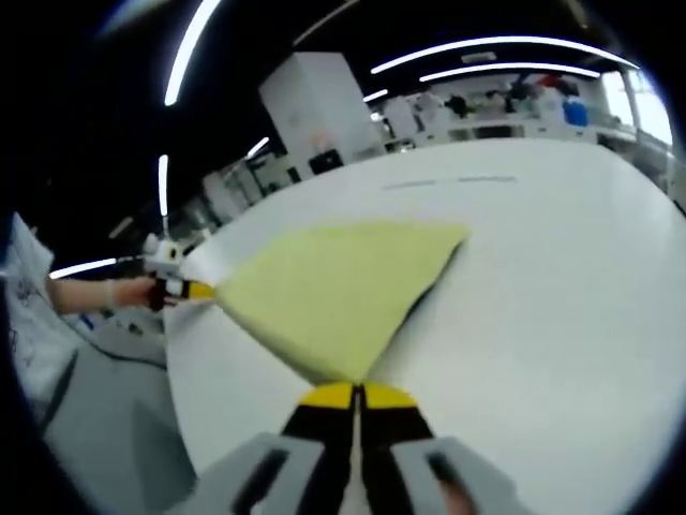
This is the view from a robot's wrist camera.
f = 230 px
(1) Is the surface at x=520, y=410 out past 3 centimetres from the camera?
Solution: Yep
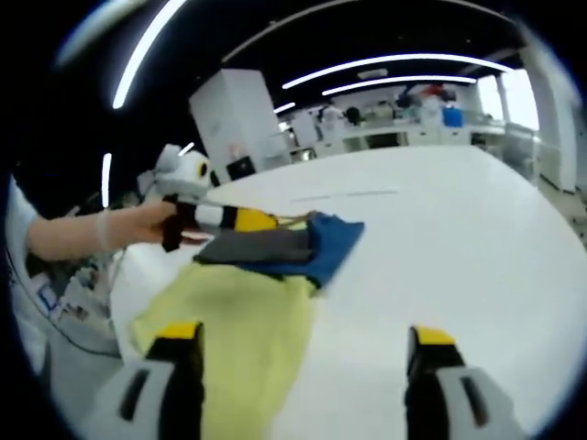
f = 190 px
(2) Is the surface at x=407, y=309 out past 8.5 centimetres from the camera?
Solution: Yep
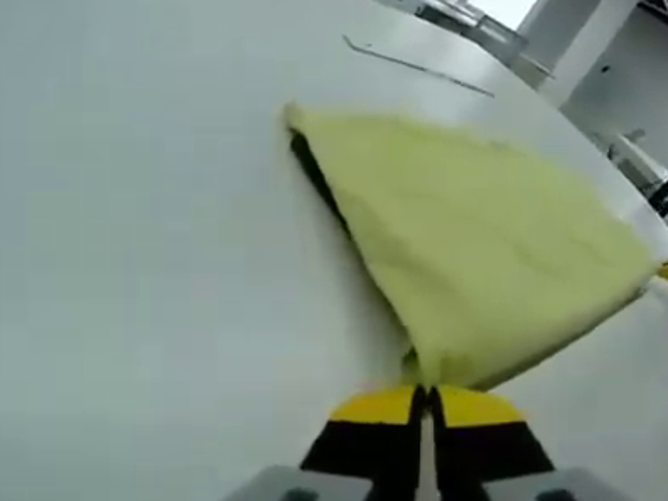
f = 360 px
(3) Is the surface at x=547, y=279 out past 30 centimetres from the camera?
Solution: Nope
